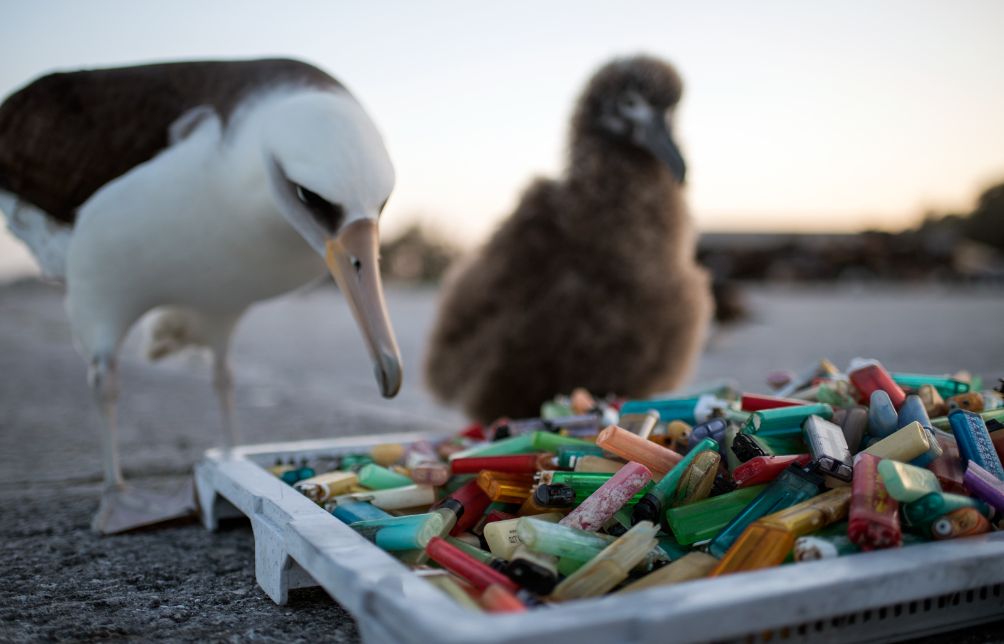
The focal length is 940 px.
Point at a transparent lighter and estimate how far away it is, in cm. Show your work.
Location: (770, 503)
Edge pixels: (708, 550), (817, 465)
Apparent size = sqrt((817 - 708)**2 + (550 - 465)**2) = 138 px
Real size ~ 6.8 cm
Depth = focal length * real size / apparent size = 940 * 6.8 / 138 = 46.3 cm
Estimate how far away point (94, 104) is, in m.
0.671
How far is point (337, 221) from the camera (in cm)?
53.6
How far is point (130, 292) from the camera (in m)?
0.656
